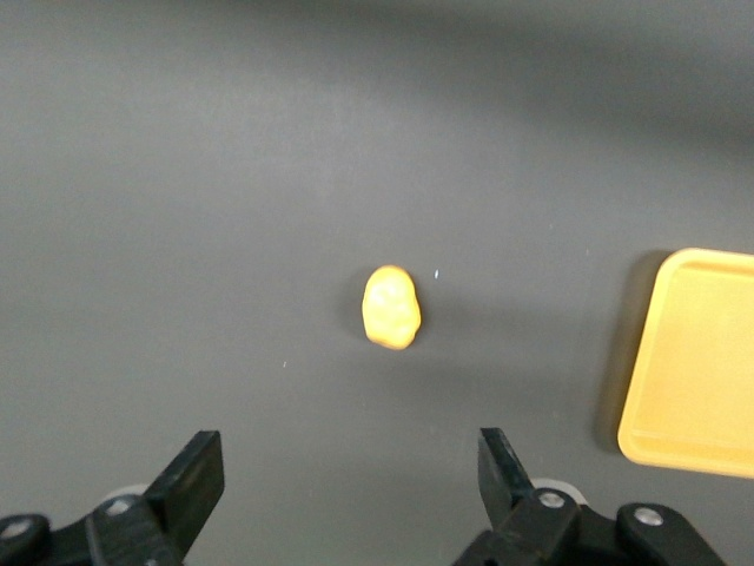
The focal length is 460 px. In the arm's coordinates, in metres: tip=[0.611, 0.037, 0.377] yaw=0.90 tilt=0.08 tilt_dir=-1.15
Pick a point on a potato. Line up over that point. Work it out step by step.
Potato: pixel (391, 305)
Going straight down, the gripper lands at: (383, 293)
Gap right in the image ≈ 0.008 m
Gap up in the image ≈ -0.014 m
Image right, in the arm's axes = (cos(yaw), sin(yaw)) = (cos(0.90), sin(0.90)) = (0.622, 0.783)
Image up, in the arm's axes = (-sin(yaw), cos(yaw)) = (-0.783, 0.622)
Move = gap right × image right + gap up × image up = 0.008 × (0.622, 0.783) + (-0.014) × (-0.783, 0.622) = (0.016, -0.002) m
Goal = tip + move = (0.611, 0.037) + (0.016, -0.002) = (0.627, 0.035) m
Distance to move = √(0.016² + (-0.002)²) = 0.016 m
Lined up already (within 0.02 m)? 0.016 < 0.02, so yes
